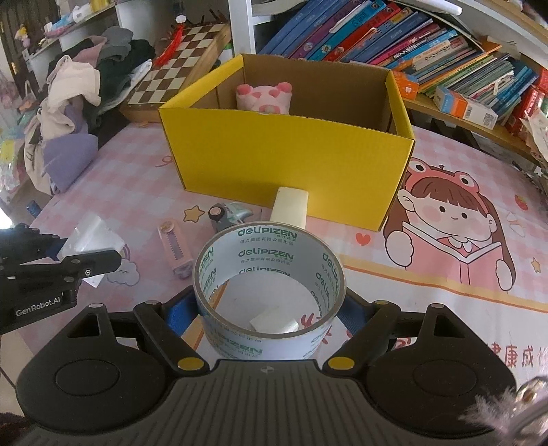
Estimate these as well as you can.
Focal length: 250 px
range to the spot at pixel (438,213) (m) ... 0.271
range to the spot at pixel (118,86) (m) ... 0.421
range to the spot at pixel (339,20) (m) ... 0.374
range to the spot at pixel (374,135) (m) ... 0.176
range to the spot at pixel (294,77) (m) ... 0.344
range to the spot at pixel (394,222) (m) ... 0.267
